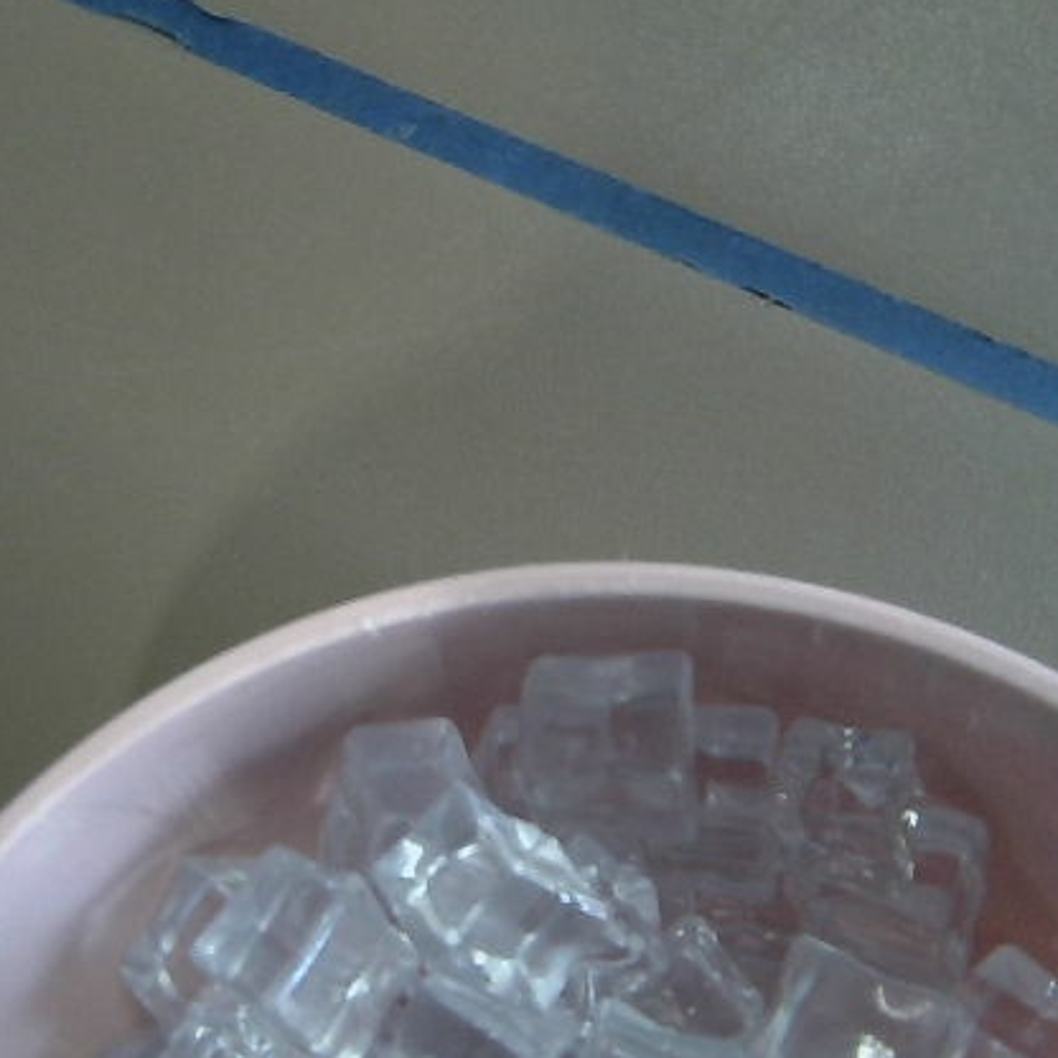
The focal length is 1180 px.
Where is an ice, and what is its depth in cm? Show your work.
Location: (303, 942)
Opposite edges: (242, 891), (386, 1009)
Size in the image = √((386 − 242)² + (1009 − 891)²) = 186 px
Actual size ≈ 2.7 cm
Depth = focal length × actual size ÷ size in the image = 1180 × 2.7 ÷ 186 = 17.1 cm
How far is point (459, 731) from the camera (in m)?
0.189
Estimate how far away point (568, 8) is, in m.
0.230
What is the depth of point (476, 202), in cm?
23.1
